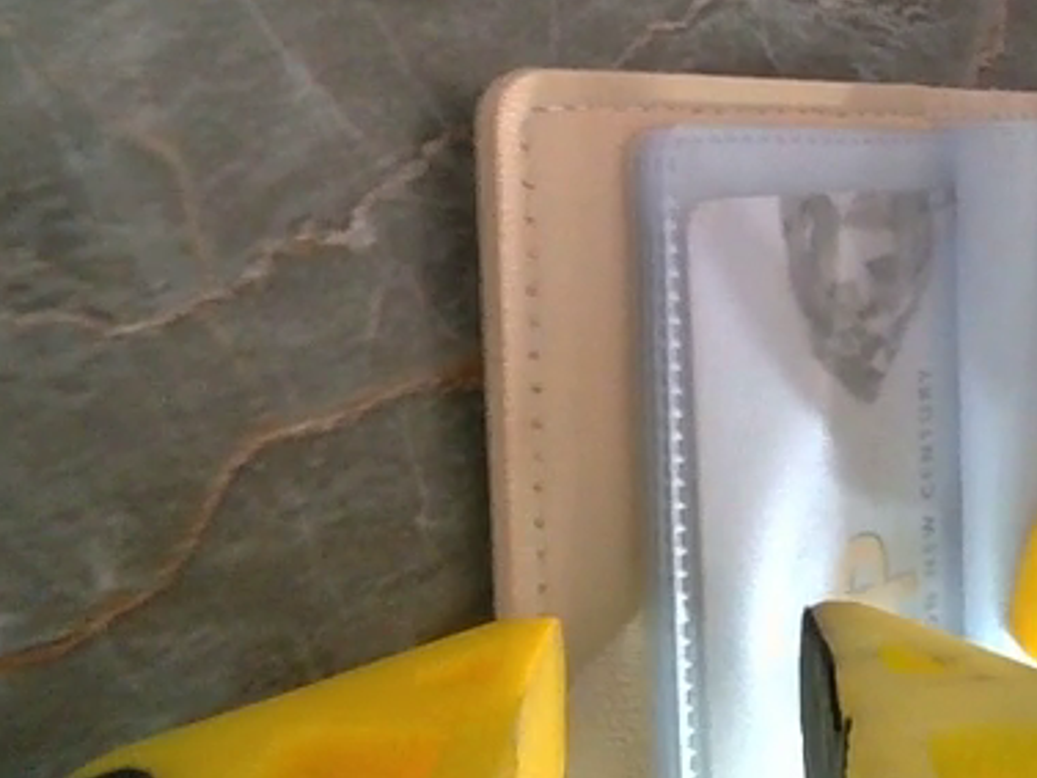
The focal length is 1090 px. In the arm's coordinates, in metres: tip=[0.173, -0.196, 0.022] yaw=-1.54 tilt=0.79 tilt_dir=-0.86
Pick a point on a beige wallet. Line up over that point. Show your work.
Beige wallet: pixel (559, 130)
Where the gripper would land: (626, 639)
Gap right in the picture ≈ -0.007 m
Gap up in the picture ≈ 0.047 m
Picture right, in the arm's axes = (cos(yaw), sin(yaw)) = (cos(-1.54), sin(-1.54)) = (0.031, -1.000)
Picture up, in the arm's axes = (-sin(yaw), cos(yaw)) = (1.000, 0.031)
Move = gap right × picture right + gap up × picture up = -0.007 × (0.031, -1.000) + 0.047 × (1.000, 0.031) = (0.047, 0.008) m
Target = tip + move = (0.173, -0.196) + (0.047, 0.008) = (0.220, -0.188) m
Length of the move = √(0.047² + 0.008²) = 0.048 m
Lined up already (within 0.02 m)? 0.048 ≥ 0.02, so no
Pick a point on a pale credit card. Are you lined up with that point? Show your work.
Pale credit card: pixel (823, 496)
Where the gripper would land: (626, 639)
Gap right in the picture ≈ 0.023 m
Gap up in the picture ≈ 0.011 m
Picture right, in the arm's axes = (cos(yaw), sin(yaw)) = (cos(-1.54), sin(-1.54)) = (0.031, -1.000)
Picture up, in the arm's axes = (-sin(yaw), cos(yaw)) = (1.000, 0.031)
Move = gap right × picture right + gap up × picture up = 0.023 × (0.031, -1.000) + 0.011 × (1.000, 0.031) = (0.012, -0.023) m
Target = tip + move = (0.173, -0.196) + (0.012, -0.023) = (0.185, -0.219) m
Length of the move = √(0.012² + (-0.023)²) = 0.026 m
Lined up (within 0.02 m)? 0.026 ≥ 0.02, so no
